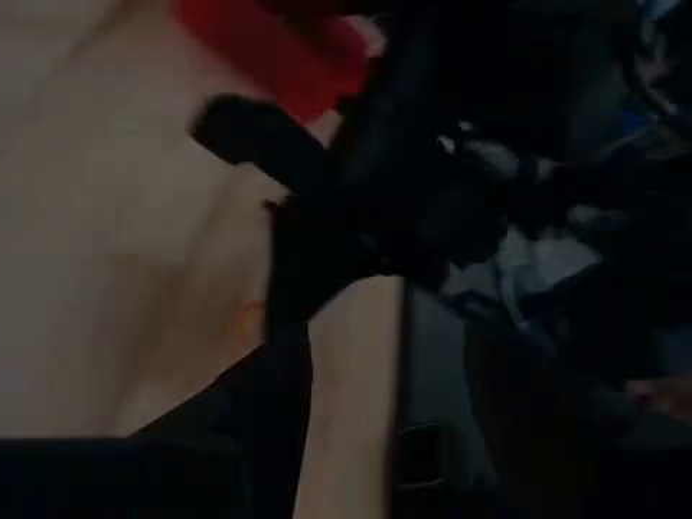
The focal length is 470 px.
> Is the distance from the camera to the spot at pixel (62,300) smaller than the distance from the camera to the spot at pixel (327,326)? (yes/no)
Yes
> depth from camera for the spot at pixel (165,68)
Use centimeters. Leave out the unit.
38.9
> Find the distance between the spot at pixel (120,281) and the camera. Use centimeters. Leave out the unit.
28.3
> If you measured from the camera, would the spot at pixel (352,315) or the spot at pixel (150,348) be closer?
spot at pixel (150,348)
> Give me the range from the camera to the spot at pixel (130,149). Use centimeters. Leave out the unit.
33.0
